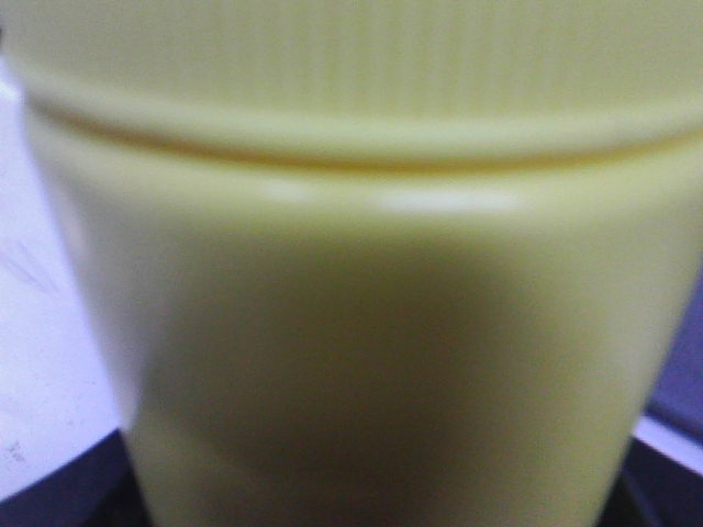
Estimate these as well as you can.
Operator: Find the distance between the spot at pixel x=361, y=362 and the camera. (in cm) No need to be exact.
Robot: About 6cm.
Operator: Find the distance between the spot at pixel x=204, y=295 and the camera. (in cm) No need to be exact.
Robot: About 7cm.
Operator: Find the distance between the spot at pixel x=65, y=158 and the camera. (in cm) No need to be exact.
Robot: About 14cm.
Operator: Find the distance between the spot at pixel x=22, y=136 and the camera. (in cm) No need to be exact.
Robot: About 27cm.
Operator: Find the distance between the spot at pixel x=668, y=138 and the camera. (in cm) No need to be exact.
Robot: About 18cm.
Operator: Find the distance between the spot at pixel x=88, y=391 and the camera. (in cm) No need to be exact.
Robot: About 26cm.
